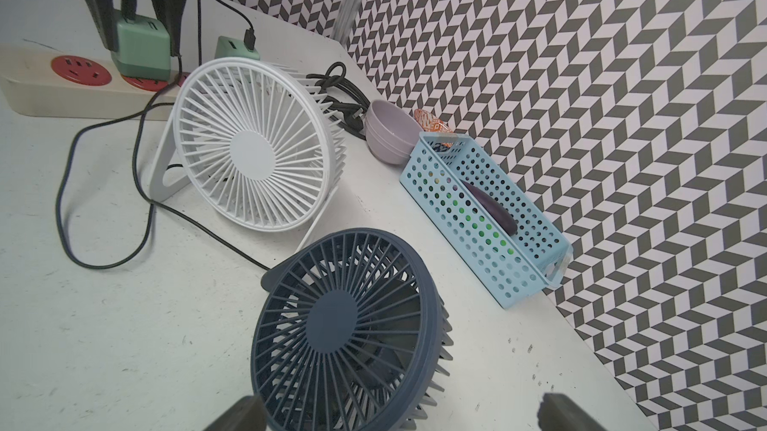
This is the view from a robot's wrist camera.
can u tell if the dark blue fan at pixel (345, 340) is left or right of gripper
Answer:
left
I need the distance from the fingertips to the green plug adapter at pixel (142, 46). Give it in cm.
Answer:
36.9 cm
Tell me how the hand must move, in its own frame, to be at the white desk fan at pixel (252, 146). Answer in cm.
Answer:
left 10.9 cm, then up 4.7 cm, then forward 17.4 cm
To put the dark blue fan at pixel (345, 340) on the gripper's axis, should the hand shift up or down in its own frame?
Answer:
down
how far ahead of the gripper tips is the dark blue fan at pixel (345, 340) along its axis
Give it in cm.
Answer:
6.1 cm
